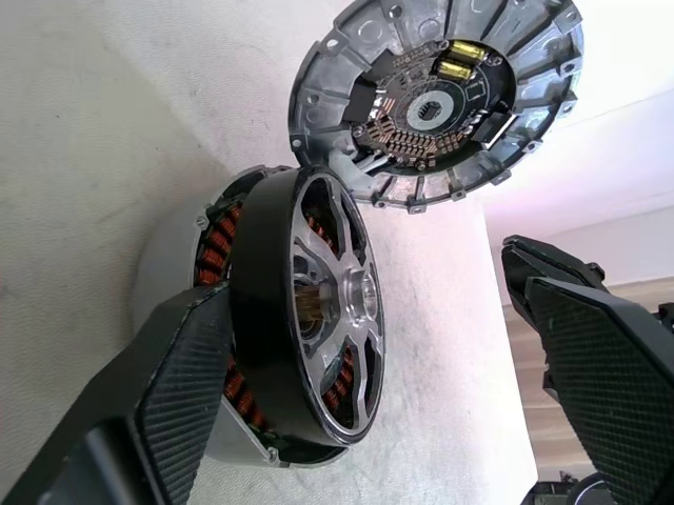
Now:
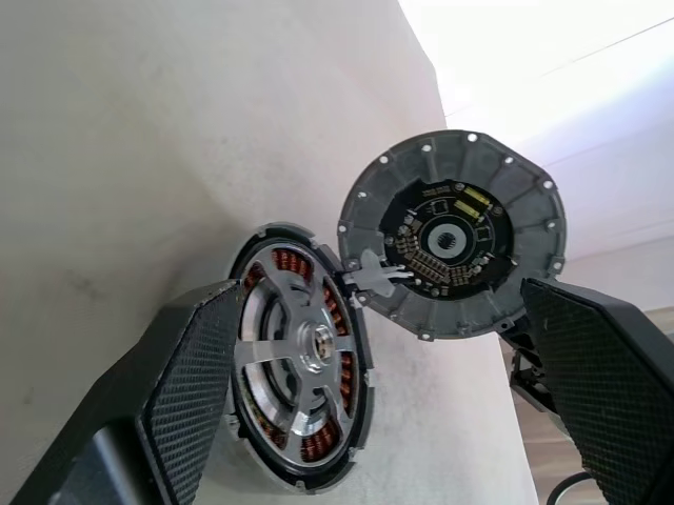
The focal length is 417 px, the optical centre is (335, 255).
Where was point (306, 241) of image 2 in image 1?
moved
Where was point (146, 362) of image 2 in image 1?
on the gripper
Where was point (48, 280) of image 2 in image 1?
out of view
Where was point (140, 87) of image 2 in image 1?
out of view
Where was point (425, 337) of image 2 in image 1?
moved
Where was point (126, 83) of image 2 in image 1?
out of view
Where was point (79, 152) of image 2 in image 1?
out of view
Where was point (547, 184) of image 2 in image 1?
moved
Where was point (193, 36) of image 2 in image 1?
out of view
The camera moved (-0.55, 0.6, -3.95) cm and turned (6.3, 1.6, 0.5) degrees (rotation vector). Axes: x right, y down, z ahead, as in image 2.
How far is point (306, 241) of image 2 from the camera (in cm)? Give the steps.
Match in image 1: it moved, so can't triangulate
Depth by eye ≈ 15.6 cm
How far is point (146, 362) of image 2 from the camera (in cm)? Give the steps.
Match in image 1: it moves with the camera, so can't triangulate
Depth by eye ≈ 6.7 cm
